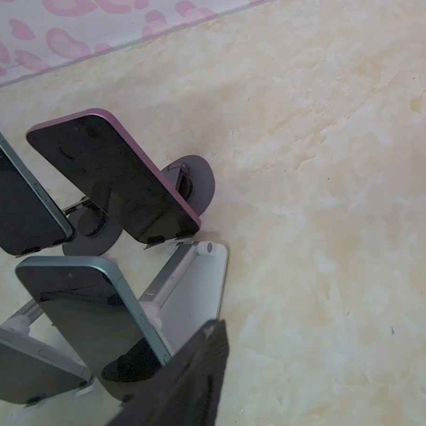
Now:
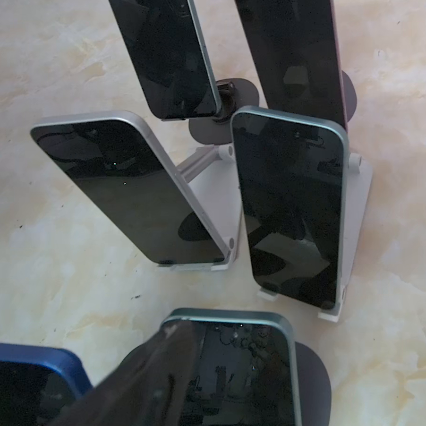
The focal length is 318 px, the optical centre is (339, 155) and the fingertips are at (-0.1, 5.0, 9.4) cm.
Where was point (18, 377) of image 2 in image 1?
out of view
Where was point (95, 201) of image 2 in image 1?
out of view
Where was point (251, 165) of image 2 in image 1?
[52, 305]
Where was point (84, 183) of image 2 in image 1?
out of view
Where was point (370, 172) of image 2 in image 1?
[224, 253]
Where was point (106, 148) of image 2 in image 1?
out of view
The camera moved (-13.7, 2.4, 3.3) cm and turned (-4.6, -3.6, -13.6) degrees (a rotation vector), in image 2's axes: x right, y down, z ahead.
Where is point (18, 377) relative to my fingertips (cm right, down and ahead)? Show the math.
Match in image 1: out of view, so can't triangulate
Estimated depth ~ 14.8 cm
Right of the camera ~ -15.0 cm
Down from the camera ~ 9.7 cm
Offset = (right, down, depth) - fingertips = (-15.0, 9.7, 14.8) - (-0.1, 5.0, 9.4) = (-14.9, 4.7, 5.4) cm
Between the fingers? no
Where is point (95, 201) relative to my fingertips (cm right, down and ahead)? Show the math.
Match in image 1: out of view, so can't triangulate
Estimated depth ~ 22.3 cm
Right of the camera ~ -17.2 cm
Down from the camera ~ 3.0 cm
Offset = (right, down, depth) - fingertips = (-17.2, 3.0, 22.3) - (-0.1, 5.0, 9.4) = (-17.1, -2.0, 12.9) cm
Between the fingers? no
